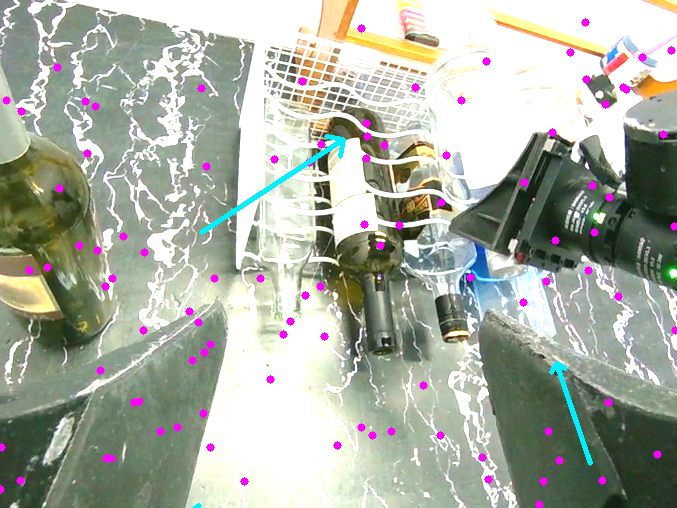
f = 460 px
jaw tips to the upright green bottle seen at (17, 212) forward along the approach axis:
0.089 m.
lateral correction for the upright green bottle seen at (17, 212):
Left.
